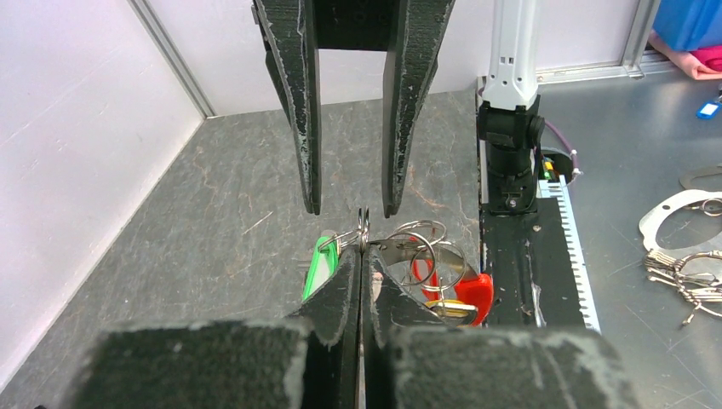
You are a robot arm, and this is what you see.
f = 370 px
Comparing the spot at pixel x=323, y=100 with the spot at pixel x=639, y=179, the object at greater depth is the spot at pixel x=323, y=100.
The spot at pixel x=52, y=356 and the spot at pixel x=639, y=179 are 95.2 cm apart.
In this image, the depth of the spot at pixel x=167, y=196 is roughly 79.6 cm.
